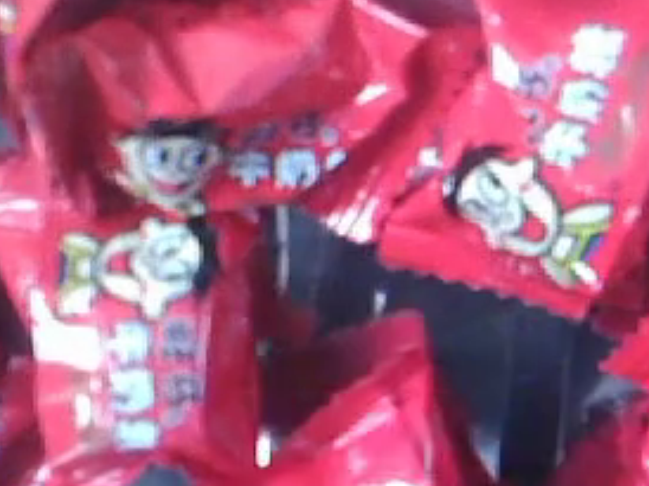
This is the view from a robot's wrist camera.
Report the depth value at pixel [474, 446].
=> About 13.2 cm
Need depth of pixel [512, 468] from the camera.
=> About 13.3 cm
Estimate, in the real 3D scene, the distance from pixel [344, 420] to pixel [512, 468].
=> About 2.7 cm
From the viewpoint of this shot, is pixel [143, 337] under 24 cm away?
=> Yes
Not the pixel distance, the real one: how far is pixel [143, 337] from pixel [474, 446]?
=> About 4.1 cm
